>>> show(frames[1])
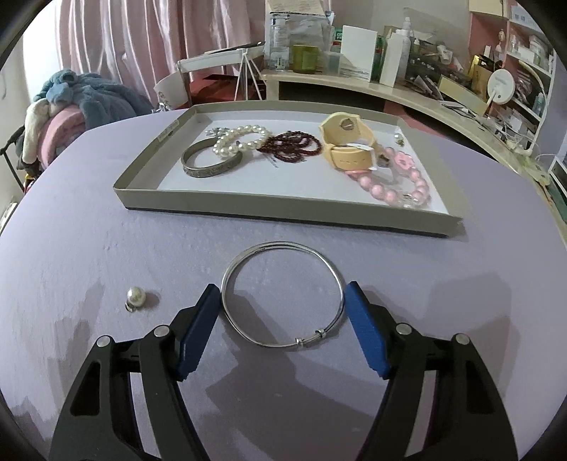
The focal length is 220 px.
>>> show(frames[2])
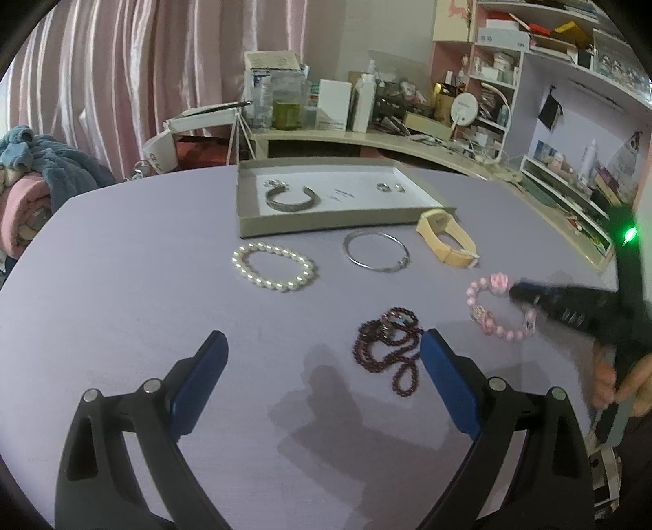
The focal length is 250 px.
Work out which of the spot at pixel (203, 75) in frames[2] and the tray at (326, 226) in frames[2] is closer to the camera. The tray at (326, 226) in frames[2].
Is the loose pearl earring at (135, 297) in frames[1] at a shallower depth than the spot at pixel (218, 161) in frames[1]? Yep.
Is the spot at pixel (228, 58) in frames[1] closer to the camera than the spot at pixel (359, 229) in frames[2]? Nope.
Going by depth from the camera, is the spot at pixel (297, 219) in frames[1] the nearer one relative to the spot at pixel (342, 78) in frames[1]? Yep.
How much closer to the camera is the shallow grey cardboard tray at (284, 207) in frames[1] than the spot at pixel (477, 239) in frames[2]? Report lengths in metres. 0.174 meters.
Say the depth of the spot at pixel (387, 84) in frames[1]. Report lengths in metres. 0.539 meters.
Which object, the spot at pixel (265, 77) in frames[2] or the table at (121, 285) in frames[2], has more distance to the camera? The spot at pixel (265, 77) in frames[2].
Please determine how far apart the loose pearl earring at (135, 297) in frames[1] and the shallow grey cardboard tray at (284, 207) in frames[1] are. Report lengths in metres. 0.117 meters.
